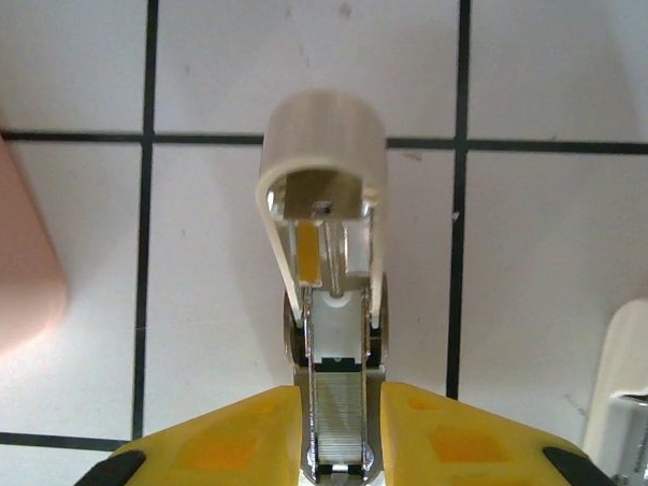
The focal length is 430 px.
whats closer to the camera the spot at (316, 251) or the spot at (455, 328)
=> The spot at (316, 251)
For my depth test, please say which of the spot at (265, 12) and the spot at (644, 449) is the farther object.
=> The spot at (265, 12)
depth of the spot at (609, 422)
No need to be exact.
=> 5 inches
